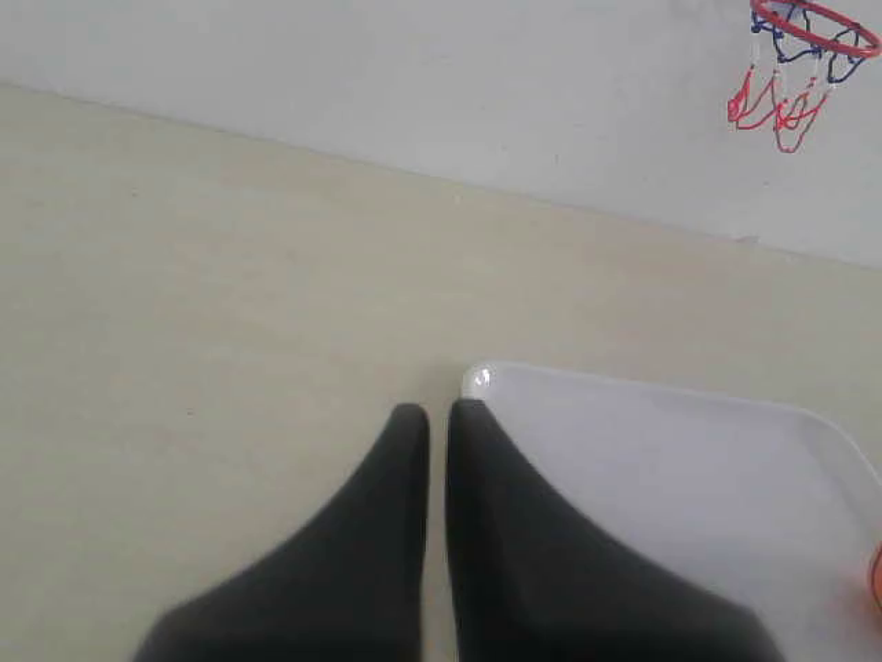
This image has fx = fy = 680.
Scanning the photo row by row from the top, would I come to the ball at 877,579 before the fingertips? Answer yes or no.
no
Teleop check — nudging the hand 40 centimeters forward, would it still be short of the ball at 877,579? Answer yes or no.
no
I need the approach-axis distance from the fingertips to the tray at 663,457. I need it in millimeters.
~249 millimeters
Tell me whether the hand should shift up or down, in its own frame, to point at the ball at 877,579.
down
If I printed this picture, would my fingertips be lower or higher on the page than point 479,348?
lower
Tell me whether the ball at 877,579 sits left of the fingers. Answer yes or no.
no
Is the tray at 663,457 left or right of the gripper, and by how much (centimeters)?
right: 13.3 centimeters
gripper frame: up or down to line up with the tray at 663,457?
down
